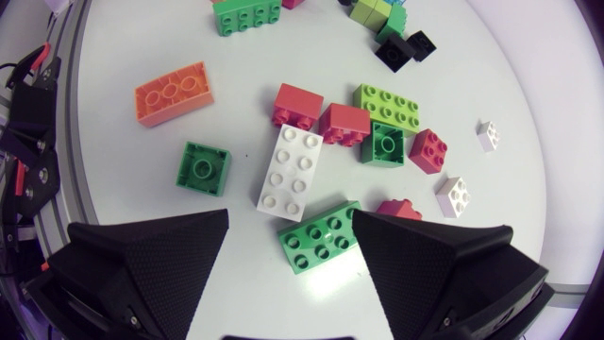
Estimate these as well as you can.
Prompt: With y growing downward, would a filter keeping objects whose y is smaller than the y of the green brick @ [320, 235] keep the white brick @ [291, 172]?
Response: yes

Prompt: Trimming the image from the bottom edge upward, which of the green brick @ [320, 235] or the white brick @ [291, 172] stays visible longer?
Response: the white brick

